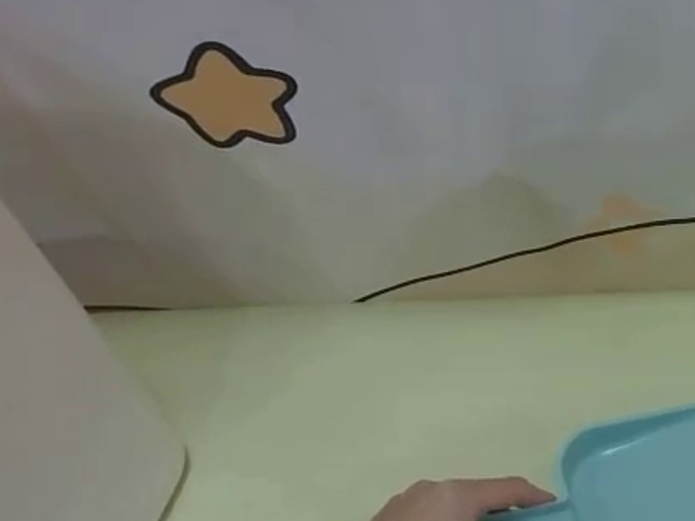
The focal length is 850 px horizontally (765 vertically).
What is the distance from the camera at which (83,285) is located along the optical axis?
756 mm

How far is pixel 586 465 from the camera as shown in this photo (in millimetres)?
529

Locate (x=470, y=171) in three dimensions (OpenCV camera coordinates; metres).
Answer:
(0.085, -0.069, 0.596)

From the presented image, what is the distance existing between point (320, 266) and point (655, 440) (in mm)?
305

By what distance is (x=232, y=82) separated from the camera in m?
0.556

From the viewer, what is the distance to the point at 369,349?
2.290ft

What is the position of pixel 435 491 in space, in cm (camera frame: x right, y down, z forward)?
(5.0, 14.7, 49.1)

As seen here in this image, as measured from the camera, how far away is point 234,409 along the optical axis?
2.290 ft

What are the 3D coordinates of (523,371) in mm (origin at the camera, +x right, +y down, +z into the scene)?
(131, 94, 634)

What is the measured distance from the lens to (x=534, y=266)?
2.146ft

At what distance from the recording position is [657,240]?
599mm

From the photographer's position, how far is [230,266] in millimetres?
723

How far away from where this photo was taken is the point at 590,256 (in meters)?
0.630
